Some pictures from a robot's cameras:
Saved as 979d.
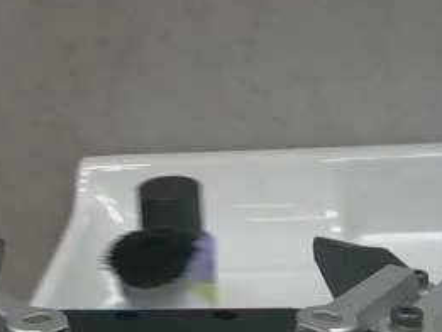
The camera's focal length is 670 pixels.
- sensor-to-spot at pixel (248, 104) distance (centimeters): 56.1
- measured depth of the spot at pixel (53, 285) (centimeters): 41.5
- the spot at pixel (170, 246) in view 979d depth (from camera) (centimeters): 22.9
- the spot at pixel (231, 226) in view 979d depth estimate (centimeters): 53.9
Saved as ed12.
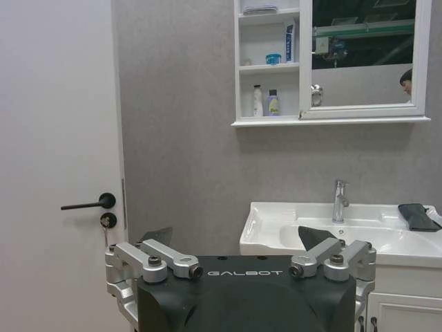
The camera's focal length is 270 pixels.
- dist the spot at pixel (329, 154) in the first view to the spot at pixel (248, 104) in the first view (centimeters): 7.7
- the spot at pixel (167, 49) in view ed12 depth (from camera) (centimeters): 133.4
